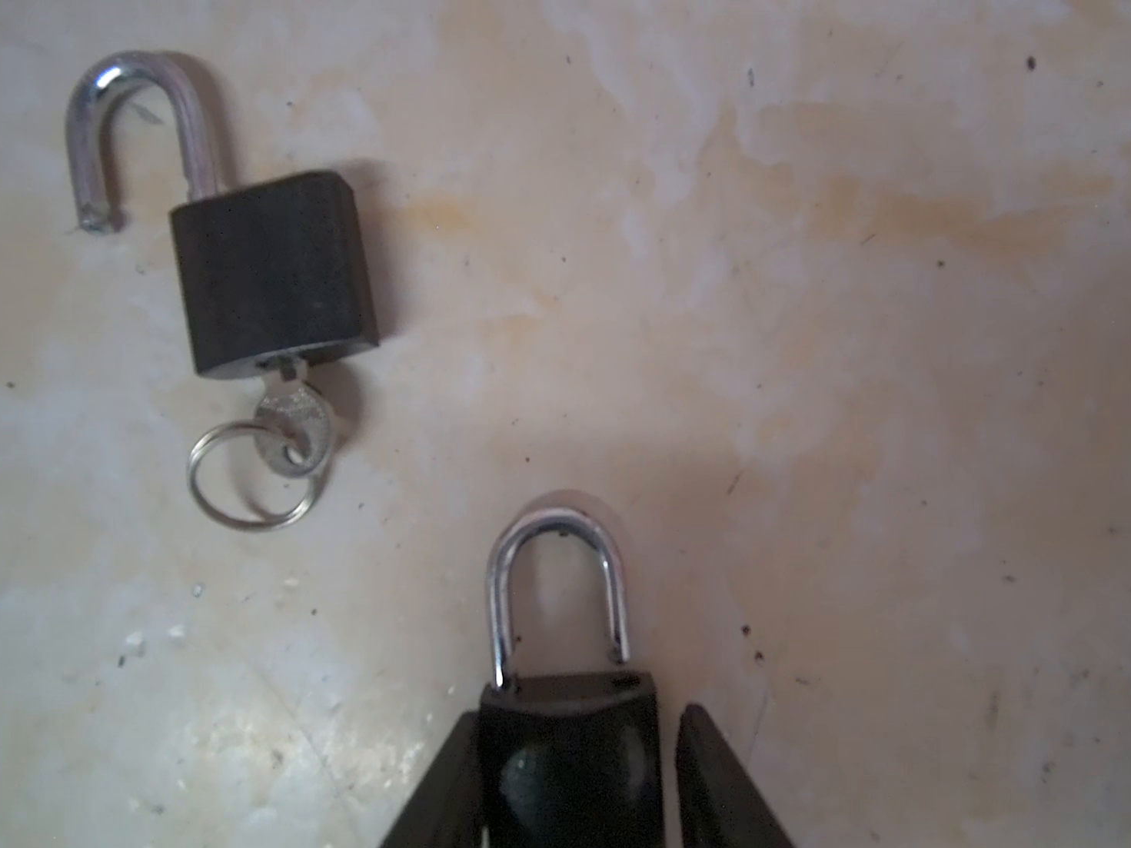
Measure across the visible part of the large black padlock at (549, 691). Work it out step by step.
Actual size ≈ 3.0 cm
Edge pixels: (481, 695), (654, 685)
Size in pixels = sqrt((654 - 481)^2 + (695 - 685)^2) = 173 px
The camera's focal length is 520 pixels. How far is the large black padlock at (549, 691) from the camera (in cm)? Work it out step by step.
Distance = focal length * actual size / size in pixels = 520 * 3.0 / 173 = 9.0 cm
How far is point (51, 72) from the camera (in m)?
0.099
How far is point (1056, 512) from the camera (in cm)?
10.3
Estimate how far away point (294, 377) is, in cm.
9.3
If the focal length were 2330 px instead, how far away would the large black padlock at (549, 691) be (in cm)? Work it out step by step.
Distance = focal length * actual size / size in pixels = 2330 * 3.0 / 173 = 40.4 cm
